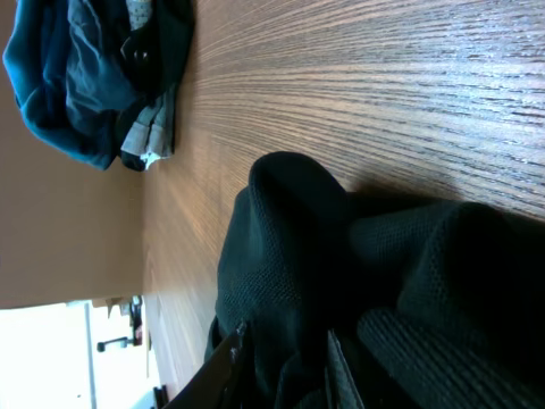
Q: Left/right offset of the garment @ 502,311 with respect to the end effector?
A) 4.3 cm right
B) 4.3 cm left
A: A)
Q: To aim straight at the garment @ 502,311, how far up or down in the end effector's frame should the gripper travel?
A: 1.9 cm up
